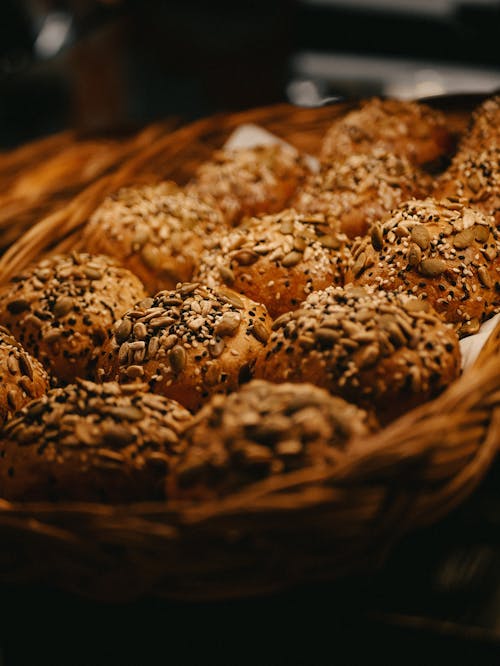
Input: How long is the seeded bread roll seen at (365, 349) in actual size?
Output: Approximately 3.5 inches
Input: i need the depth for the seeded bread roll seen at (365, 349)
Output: Approximately 19.8 inches
